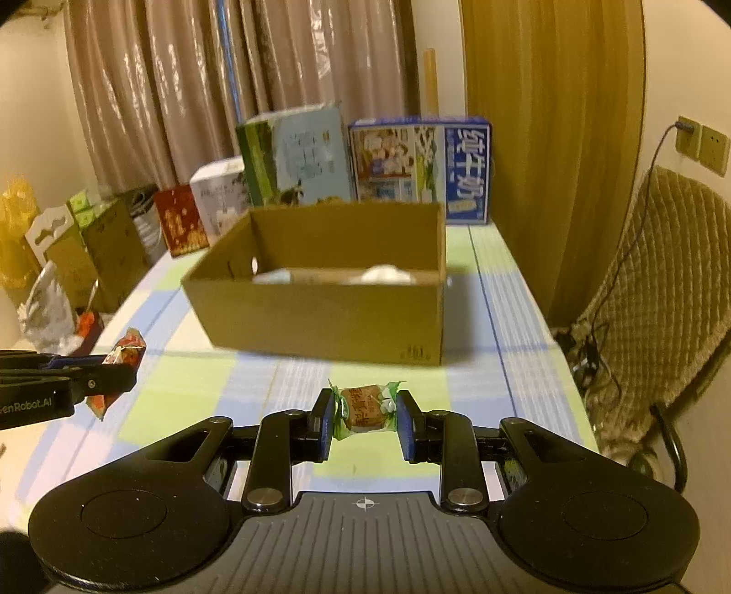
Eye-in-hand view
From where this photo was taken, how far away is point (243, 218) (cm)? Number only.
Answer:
54.3
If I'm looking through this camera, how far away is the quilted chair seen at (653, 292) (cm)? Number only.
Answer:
58.2
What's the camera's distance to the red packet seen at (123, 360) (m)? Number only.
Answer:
0.184
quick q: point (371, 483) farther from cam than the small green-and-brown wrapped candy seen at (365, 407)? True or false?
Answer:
True
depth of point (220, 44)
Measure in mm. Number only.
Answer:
1056
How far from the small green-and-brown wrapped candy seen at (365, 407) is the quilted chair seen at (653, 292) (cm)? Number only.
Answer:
81.4
